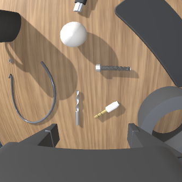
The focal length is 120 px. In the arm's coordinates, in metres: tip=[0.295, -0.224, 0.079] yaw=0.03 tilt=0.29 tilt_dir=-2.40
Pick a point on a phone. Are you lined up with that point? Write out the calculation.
Phone: at (163, 34)
Going straight down, the gripper lands at: (107, 99)
Gap right in the picture ≈ 0.084 m
Gap up in the picture ≈ 0.113 m
Picture right, in the arm's axes = (cos(yaw), sin(yaw)) = (cos(0.03), sin(0.03)) = (1.000, 0.030)
Picture up, in the arm's axes = (-sin(yaw), cos(yaw)) = (-0.030, 1.000)
Move = gap right * picture right + gap up * picture up = 0.084 * (1.000, 0.030) + 0.113 * (-0.030, 1.000) = (0.081, 0.116) m
Target = tip + move = (0.295, -0.224) + (0.081, 0.116) = (0.376, -0.108) m
Distance to move = sqrt(0.081^2 + 0.116^2) = 0.141 m
Lined up (within 0.02 m)? 0.141 >= 0.02, so no
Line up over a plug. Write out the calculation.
Plug: at (107, 109)
Going straight down, the gripper lands at: (107, 99)
Gap right in the picture ≈ 0.003 m
Gap up in the picture ≈ -0.013 m
Picture right, in the arm's axes = (cos(yaw), sin(yaw)) = (cos(0.03), sin(0.03)) = (1.000, 0.030)
Picture up, in the arm's axes = (-sin(yaw), cos(yaw)) = (-0.030, 1.000)
Move = gap right * picture right + gap up * picture up = 0.003 * (1.000, 0.030) + (-0.013) * (-0.030, 1.000) = (0.003, -0.013) m
Target = tip + move = (0.295, -0.224) + (0.003, -0.013) = (0.298, -0.237) m
Distance to move = sqrt(0.003^2 + (-0.013)^2) = 0.013 m
Lined up before the move (within 0.02 m)? 0.013 < 0.02, so yes
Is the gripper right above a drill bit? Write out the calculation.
Drill bit: at (77, 108)
Going straight down, the gripper lands at: (107, 99)
Gap right in the picture ≈ -0.056 m
Gap up in the picture ≈ -0.020 m
Picture right, in the arm's axes = (cos(yaw), sin(yaw)) = (cos(0.03), sin(0.03)) = (1.000, 0.030)
Picture up, in the arm's axes = (-sin(yaw), cos(yaw)) = (-0.030, 1.000)
Move = gap right * picture right + gap up * picture up = -0.056 * (1.000, 0.030) + (-0.020) * (-0.030, 1.000) = (-0.055, -0.022) m
Target = tip + move = (0.295, -0.224) + (-0.055, -0.022) = (0.240, -0.246) m
Distance to move = sqrt((-0.055)^2 + (-0.022)^2) = 0.059 m
Lined up (within 0.02 m)? 0.059 >= 0.02, so no
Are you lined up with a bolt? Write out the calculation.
Bolt: at (110, 68)
Going straight down, the gripper lands at: (107, 99)
Gap right in the picture ≈ 0.007 m
Gap up in the picture ≈ 0.054 m
Picture right, in the arm's axes = (cos(yaw), sin(yaw)) = (cos(0.03), sin(0.03)) = (1.000, 0.030)
Picture up, in the arm's axes = (-sin(yaw), cos(yaw)) = (-0.030, 1.000)
Move = gap right * picture right + gap up * picture up = 0.007 * (1.000, 0.030) + 0.054 * (-0.030, 1.000) = (0.005, 0.054) m
Target = tip + move = (0.295, -0.224) + (0.005, 0.054) = (0.300, -0.170) m
Distance to move = sqrt(0.005^2 + 0.054^2) = 0.054 m
Lined up (within 0.02 m)? 0.054 >= 0.02, so no
